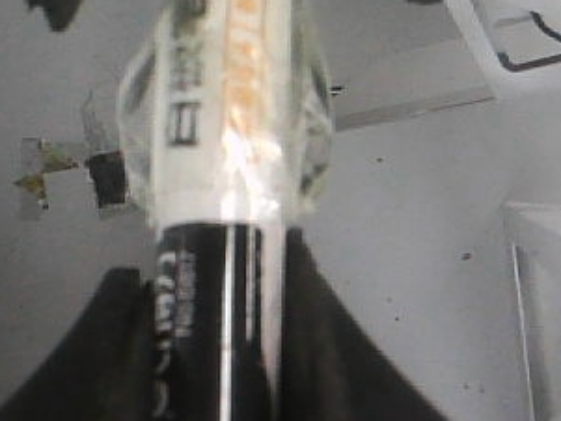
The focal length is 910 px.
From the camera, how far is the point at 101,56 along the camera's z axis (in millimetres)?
1108

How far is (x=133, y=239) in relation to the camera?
1089 mm

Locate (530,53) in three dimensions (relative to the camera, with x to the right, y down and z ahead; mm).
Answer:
(149, -95, 554)

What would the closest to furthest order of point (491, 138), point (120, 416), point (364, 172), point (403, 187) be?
point (120, 416) → point (491, 138) → point (403, 187) → point (364, 172)

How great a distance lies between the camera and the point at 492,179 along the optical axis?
60.1 cm

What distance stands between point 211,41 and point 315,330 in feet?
0.126

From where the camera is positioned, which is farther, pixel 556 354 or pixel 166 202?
pixel 556 354

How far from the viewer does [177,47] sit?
0.383 ft

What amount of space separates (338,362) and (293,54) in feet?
0.139

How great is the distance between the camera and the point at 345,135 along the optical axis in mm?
785

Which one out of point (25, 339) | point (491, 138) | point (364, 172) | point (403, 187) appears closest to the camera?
point (491, 138)

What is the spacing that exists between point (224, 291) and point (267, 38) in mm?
34

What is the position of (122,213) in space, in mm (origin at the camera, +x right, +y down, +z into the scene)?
(-190, 4, 1090)

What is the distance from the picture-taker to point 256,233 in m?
0.109

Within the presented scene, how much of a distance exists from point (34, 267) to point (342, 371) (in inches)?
39.92

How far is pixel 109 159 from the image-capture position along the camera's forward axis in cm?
109.5

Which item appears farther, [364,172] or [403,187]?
[364,172]

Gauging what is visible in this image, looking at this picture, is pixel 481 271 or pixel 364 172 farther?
pixel 364 172

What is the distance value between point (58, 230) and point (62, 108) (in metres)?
0.148

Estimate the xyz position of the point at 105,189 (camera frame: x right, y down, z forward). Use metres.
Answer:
(-0.211, -0.025, 1.090)

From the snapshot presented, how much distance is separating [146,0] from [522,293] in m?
0.711

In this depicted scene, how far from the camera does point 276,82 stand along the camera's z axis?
116 mm

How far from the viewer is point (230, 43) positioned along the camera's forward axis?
0.375 ft
